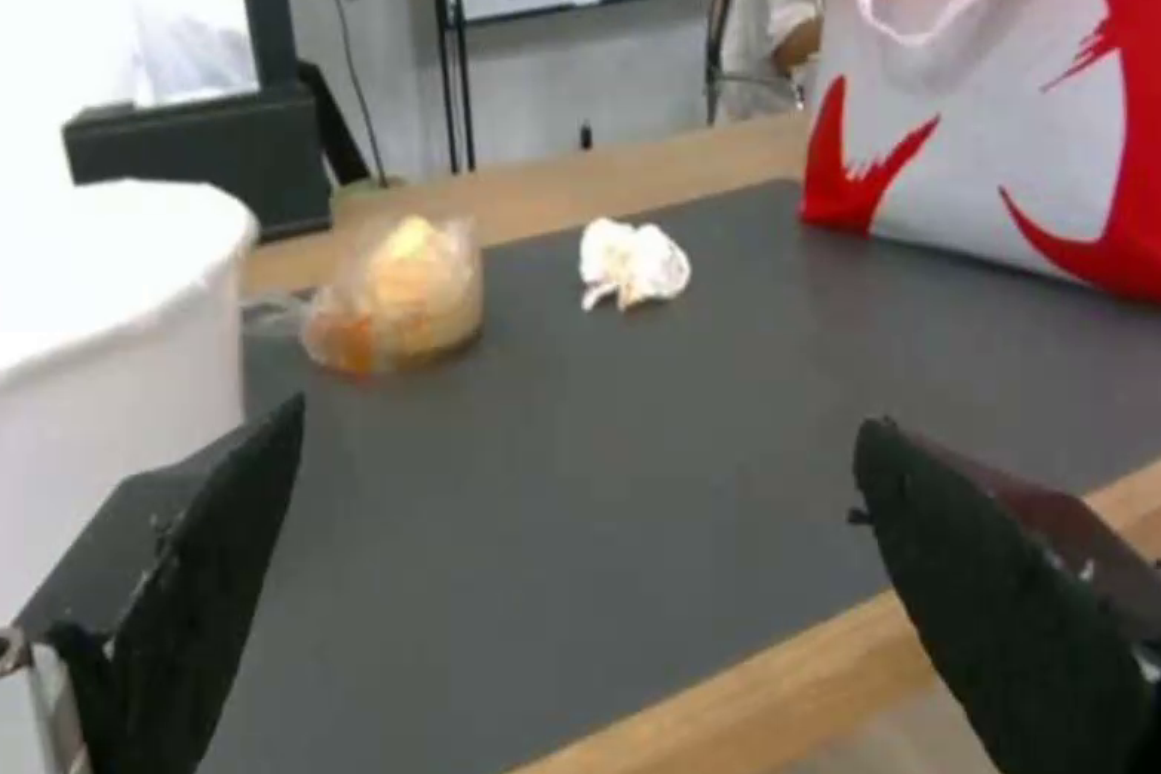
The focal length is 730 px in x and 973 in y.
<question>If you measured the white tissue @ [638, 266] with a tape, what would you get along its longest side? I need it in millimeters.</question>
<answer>70</answer>
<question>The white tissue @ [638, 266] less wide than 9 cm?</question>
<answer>yes</answer>
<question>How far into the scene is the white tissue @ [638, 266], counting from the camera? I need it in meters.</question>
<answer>0.443</answer>
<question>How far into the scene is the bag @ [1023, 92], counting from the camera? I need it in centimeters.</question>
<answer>37.8</answer>
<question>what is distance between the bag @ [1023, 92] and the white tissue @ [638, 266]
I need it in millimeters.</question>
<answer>212</answer>
